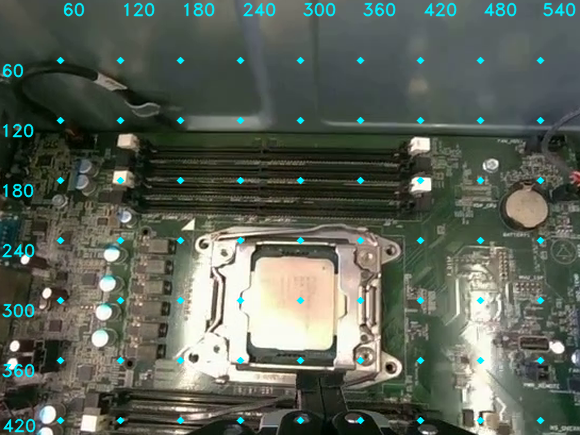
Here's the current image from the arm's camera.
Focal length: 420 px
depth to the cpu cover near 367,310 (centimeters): 20
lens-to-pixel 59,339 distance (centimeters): 21
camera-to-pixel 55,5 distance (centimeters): 15
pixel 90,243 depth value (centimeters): 22
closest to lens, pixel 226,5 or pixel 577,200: pixel 226,5
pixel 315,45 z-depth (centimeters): 16
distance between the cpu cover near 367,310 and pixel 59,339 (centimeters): 15
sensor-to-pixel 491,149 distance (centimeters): 22
